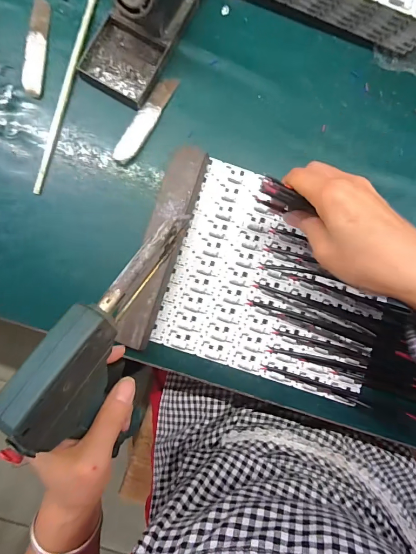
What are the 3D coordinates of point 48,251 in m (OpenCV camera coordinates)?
(-0.159, -0.025, 0.326)

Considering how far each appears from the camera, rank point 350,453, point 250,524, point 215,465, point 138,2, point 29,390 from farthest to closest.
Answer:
1. point 350,453
2. point 215,465
3. point 138,2
4. point 250,524
5. point 29,390

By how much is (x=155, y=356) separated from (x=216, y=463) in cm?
12.6

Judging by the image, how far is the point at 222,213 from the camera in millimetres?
339

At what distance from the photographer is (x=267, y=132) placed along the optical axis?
34.9 cm

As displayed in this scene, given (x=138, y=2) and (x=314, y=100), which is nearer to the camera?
(x=138, y=2)

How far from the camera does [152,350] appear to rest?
334 mm

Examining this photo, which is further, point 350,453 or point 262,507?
point 350,453

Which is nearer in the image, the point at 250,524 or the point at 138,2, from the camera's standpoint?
the point at 250,524

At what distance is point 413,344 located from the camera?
0.836ft

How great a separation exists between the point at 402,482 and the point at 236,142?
46.3cm

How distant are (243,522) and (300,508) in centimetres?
4.9

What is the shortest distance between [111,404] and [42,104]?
0.983 ft

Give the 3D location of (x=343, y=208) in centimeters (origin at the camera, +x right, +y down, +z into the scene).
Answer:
(9.4, -4.8, 22.7)

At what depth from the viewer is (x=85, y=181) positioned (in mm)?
330

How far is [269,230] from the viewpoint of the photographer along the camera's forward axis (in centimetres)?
34.1

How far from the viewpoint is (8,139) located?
32.9 centimetres

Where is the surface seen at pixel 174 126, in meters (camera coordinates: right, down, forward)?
(-0.035, -0.156, 0.338)

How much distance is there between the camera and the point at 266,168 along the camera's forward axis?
1.148ft

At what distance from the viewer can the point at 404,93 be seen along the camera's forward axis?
355 mm

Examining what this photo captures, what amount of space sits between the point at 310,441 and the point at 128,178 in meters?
0.361

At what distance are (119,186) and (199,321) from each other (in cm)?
16.0

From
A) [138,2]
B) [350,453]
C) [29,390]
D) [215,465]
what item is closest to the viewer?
[29,390]
